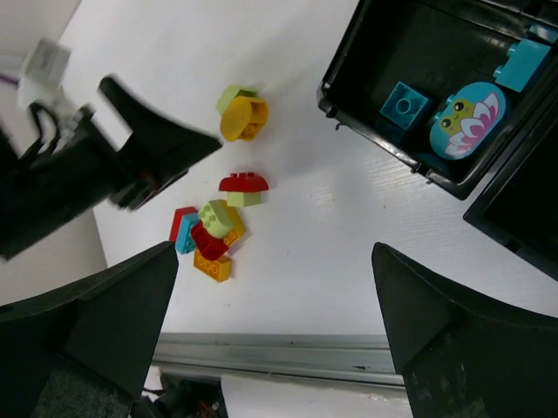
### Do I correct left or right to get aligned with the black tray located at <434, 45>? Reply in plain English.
To center on the black tray located at <434, 45>, the arm must translate right.

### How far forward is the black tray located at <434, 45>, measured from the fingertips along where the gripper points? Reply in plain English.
The remaining forward travel before the fingers are even with the black tray located at <434, 45> is 0.22 m.

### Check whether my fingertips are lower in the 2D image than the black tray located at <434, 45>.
Yes.

